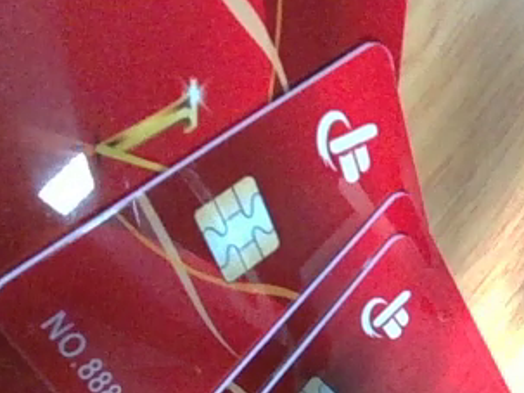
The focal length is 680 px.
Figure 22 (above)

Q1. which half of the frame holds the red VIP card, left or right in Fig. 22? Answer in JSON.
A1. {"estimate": "left"}

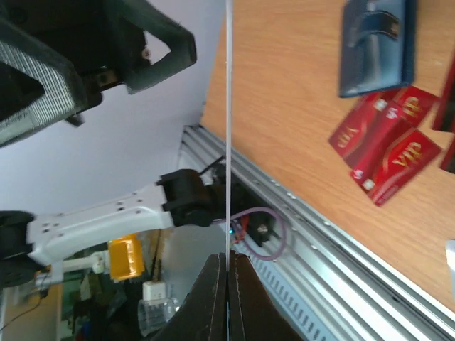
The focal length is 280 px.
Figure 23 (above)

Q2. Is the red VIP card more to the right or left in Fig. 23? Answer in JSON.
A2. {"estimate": "right"}

